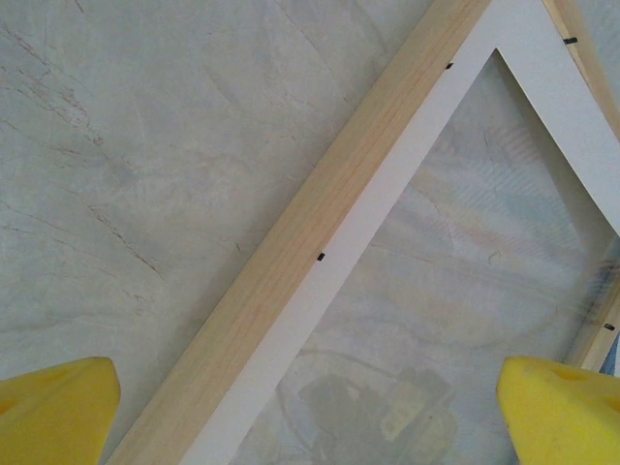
The spot at pixel column 610, row 141 is at a depth of 30.0 centimeters.
Comparing the spot at pixel column 96, row 23 and the spot at pixel column 537, row 46, the smaller distance from the camera belongs to the spot at pixel column 96, row 23.
Judging by eye, the spot at pixel column 581, row 311 is 36.6 centimeters from the camera.
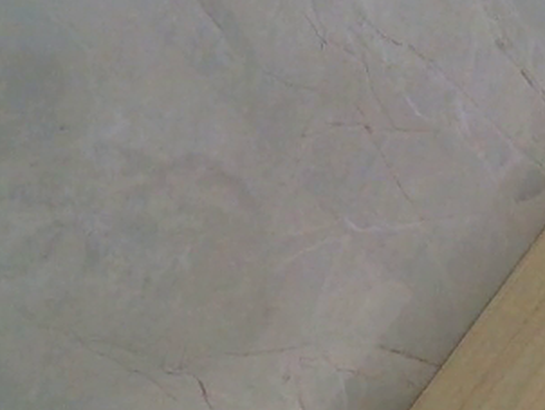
The spot at pixel column 80, row 17 is at a depth of 12.4 centimeters.
Judging by eye, the spot at pixel column 251, row 150 is 13.8 centimeters from the camera.
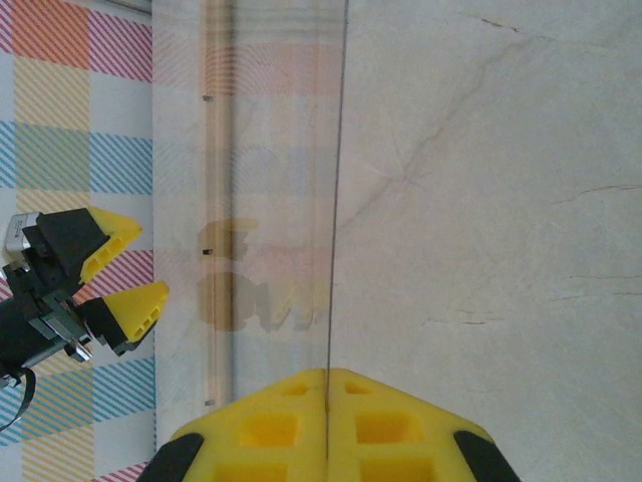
The spot at pixel column 495, row 309 is at a depth of 14.9 centimeters.
Judging by eye, the spot at pixel column 275, row 77 is 27.7 centimeters from the camera.
